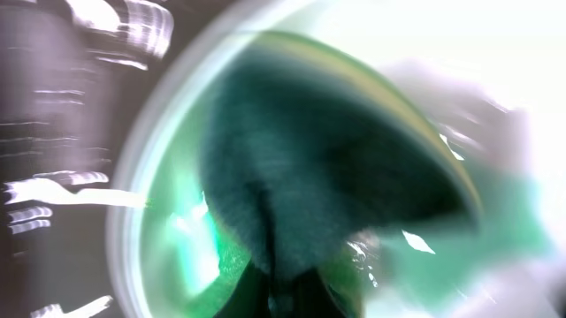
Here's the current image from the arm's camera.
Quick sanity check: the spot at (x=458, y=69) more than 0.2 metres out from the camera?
No

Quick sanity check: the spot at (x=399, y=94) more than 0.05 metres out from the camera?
Yes

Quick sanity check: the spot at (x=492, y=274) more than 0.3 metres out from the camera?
No

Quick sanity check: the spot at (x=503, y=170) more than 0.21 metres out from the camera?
No

